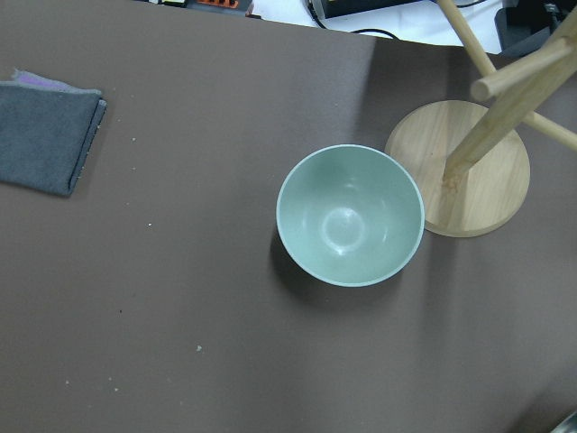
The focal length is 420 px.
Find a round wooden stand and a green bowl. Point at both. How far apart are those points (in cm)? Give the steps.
Round wooden stand: at (470, 207), depth ≈ 42.6 cm
Green bowl: at (352, 212), depth ≈ 42.9 cm
Offset in the image plane ≈ 12.0 cm
Depth offset = 42.9 - 42.6 = 0.3 cm
Total distance = √(offset in the image plane² + depth offset²) = √(12.0² + 0.3²) = 12.0 cm
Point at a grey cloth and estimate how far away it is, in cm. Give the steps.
Position in the image: (50, 117)
Edge pixels: (29, 187), (56, 82)
Span in pixels = √((56 - 29)² + (187 - 82)²) = 108 px
Physical span ≈ 12.8 cm
Depth = focal length × physical span / span in pixels = 420 × 12.8 / 108 = 49.8 cm
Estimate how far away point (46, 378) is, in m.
0.41
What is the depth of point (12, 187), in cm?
46.3
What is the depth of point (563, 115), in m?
0.46
